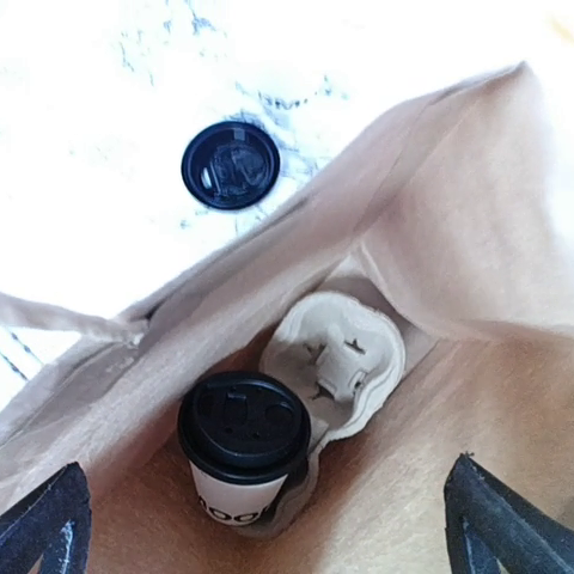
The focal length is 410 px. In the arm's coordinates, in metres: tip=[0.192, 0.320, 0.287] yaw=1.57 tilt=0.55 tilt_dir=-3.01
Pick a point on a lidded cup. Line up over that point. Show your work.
Lidded cup: pixel (244, 432)
Where the gripper would land: (286, 385)
Gap right in the picture ≈ -0.026 m
Gap up in the picture ≈ -0.025 m
Picture right, in the arm's axes = (cos(yaw), sin(yaw)) = (cos(1.57), sin(1.57)) = (0.001, 1.000)
Picture up, in the arm's axes = (-sin(yaw), cos(yaw)) = (-1.000, 0.001)
Move = gap right × picture right + gap up × picture up = -0.026 × (0.001, 1.000) + (-0.025) × (-1.000, 0.001) = (0.025, -0.026) m
Goal = tip + move = (0.192, 0.320) + (0.025, -0.026) = (0.217, 0.294) m
Distance to move = √(0.025² + (-0.026)²) = 0.036 m
Lined up already (within 0.02 m)? 0.036 ≥ 0.02, so no
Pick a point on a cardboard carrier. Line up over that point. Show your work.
Cardboard carrier: pixel (352, 352)
Where the gripper would land: (286, 385)
Gap right in the picture ≈ 0.055 m
Gap up in the picture ≈ 0.015 m
Picture right, in the arm's axes = (cos(yaw), sin(yaw)) = (cos(1.57), sin(1.57)) = (0.001, 1.000)
Picture up, in the arm's axes = (-sin(yaw), cos(yaw)) = (-1.000, 0.001)
Move = gap right × picture right + gap up × picture up = 0.055 × (0.001, 1.000) + 0.015 × (-1.000, 0.001) = (-0.015, 0.055) m
Goal = tip + move = (0.192, 0.320) + (-0.015, 0.055) = (0.177, 0.375) m
Distance to move = √((-0.015)² + 0.055²) = 0.057 m
Lined up already (within 0.02 m)? 0.057 ≥ 0.02, so no
